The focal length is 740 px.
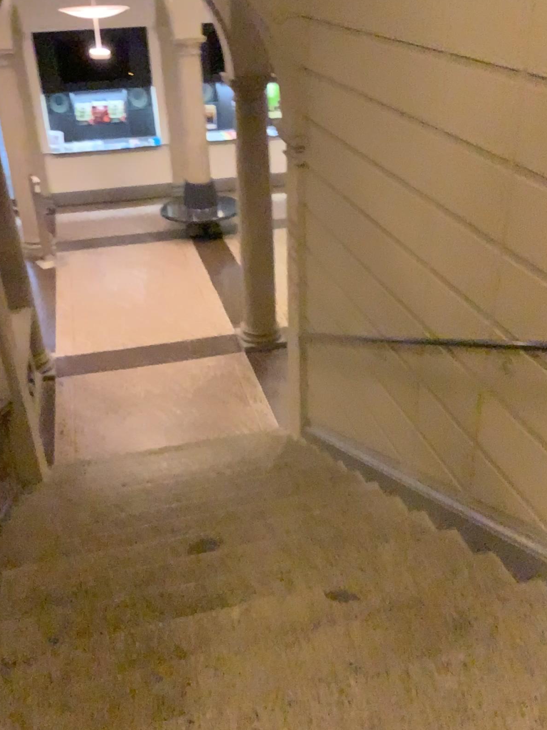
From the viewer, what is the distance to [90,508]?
4.70m

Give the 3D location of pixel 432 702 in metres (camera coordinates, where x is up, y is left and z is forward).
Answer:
(-0.98, -0.46, 2.13)

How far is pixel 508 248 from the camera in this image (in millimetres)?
2772

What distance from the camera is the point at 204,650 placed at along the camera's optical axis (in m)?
2.62

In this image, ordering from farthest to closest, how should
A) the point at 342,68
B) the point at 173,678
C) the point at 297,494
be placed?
the point at 297,494 → the point at 342,68 → the point at 173,678

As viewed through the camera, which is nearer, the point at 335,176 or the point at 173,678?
the point at 173,678

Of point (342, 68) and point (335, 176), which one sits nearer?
point (342, 68)

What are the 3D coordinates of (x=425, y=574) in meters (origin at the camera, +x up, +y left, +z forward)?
(-0.87, -0.63, 3.04)

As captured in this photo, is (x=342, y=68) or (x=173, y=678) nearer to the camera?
(x=173, y=678)

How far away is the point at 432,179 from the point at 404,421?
137 cm

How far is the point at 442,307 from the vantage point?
3399mm

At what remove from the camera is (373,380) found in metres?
4.43

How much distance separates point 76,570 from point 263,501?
1.25m

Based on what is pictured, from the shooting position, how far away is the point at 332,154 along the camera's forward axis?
4.60 metres

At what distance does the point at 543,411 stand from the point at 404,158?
4.79ft

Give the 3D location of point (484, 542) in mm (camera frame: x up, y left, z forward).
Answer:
(-787, -935, 3246)

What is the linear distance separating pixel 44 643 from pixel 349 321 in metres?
2.66

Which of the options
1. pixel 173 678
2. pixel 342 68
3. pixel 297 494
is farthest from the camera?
pixel 297 494

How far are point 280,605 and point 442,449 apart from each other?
1.21 metres

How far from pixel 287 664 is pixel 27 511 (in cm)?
279

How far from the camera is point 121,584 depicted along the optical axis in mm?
3362

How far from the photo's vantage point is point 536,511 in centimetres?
285

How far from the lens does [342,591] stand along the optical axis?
2972 mm
